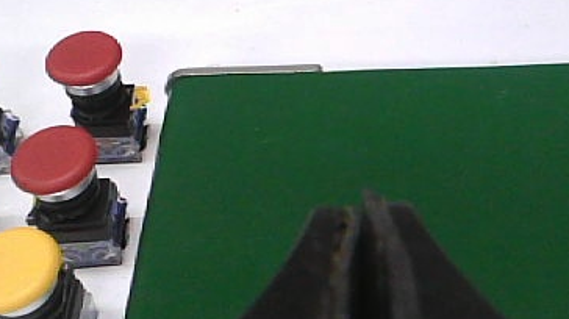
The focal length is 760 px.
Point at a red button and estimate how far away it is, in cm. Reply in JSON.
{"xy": [85, 58], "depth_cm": 39.2}
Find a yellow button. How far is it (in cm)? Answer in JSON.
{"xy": [13, 269], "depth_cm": 31.0}
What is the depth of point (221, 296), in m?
0.307
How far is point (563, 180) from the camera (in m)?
0.342
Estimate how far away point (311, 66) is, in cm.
39.2
